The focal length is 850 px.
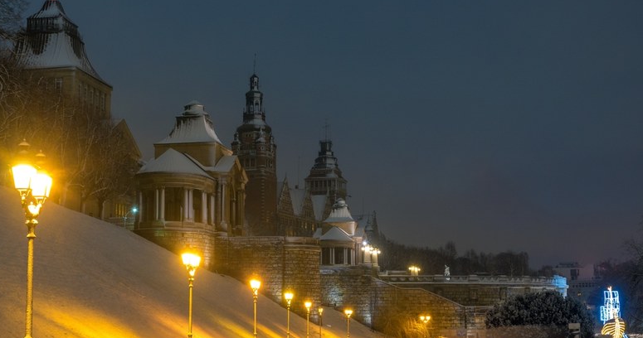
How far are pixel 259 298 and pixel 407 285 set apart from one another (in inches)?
920

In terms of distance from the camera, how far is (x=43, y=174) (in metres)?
13.8

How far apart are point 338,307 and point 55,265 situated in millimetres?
42652

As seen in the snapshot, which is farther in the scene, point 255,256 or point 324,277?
point 324,277

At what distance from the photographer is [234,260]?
195 feet

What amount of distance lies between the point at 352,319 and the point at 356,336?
18.3 feet

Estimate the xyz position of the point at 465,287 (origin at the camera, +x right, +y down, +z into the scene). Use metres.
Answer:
(13.04, 10.73, 77.75)

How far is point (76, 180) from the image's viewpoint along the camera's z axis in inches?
2216

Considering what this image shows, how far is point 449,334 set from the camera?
71175mm

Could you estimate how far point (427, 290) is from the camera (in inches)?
2943

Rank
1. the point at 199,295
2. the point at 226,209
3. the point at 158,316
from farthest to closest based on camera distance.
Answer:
the point at 226,209
the point at 199,295
the point at 158,316

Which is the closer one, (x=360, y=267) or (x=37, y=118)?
(x=37, y=118)

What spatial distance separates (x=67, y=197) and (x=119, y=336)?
4015cm

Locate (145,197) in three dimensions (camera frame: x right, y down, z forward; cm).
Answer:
(-1226, 198, 5933)

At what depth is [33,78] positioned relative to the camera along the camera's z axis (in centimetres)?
5611

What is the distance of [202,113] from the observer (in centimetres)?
7212

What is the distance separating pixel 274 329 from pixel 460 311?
2845 cm

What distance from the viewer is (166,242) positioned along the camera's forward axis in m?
56.0

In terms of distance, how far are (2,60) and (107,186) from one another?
83.3 feet

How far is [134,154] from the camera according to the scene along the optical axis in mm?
77972

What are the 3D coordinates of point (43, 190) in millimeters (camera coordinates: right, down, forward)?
(-4466, 352, 13659)

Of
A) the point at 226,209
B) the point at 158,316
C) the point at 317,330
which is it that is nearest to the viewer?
the point at 158,316

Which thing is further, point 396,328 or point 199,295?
point 396,328
